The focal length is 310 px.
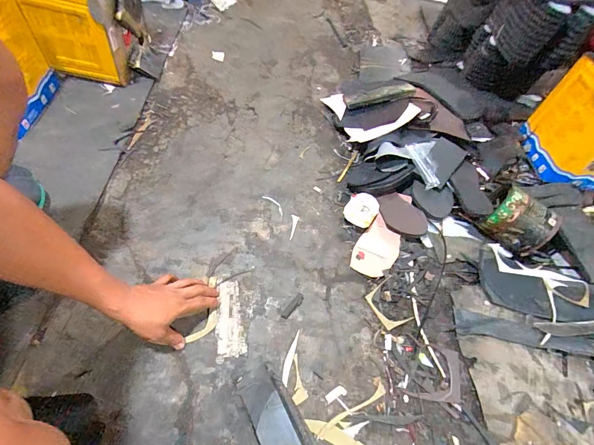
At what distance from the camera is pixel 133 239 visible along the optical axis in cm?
64.3

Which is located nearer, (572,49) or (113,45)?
(113,45)

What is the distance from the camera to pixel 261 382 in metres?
0.526

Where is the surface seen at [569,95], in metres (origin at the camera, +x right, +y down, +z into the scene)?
(0.713, -0.333, 0.813)

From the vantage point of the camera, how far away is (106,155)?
74.2 cm

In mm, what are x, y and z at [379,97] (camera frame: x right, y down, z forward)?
(243, -369, 913)

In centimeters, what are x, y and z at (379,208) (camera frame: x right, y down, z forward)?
(20.3, -3.4, 76.3)

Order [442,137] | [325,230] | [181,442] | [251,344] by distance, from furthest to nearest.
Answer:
[442,137]
[325,230]
[251,344]
[181,442]

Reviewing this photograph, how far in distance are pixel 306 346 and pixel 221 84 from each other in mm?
812

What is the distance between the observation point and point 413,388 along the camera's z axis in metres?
0.561

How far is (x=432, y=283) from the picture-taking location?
668 mm

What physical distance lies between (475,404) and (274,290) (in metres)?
0.407

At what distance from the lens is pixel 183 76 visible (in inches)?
37.32

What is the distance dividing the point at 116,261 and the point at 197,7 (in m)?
1.033

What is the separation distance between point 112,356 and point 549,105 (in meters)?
1.213

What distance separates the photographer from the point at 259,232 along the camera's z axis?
69.9 centimetres

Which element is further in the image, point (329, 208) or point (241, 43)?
point (241, 43)

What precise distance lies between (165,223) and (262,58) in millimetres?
728

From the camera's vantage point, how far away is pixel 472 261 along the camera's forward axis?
676 mm

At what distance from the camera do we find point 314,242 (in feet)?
2.337

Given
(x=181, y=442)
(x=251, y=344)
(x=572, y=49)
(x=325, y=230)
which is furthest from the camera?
(x=572, y=49)

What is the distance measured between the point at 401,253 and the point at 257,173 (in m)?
0.397

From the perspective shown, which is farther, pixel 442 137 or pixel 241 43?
pixel 241 43
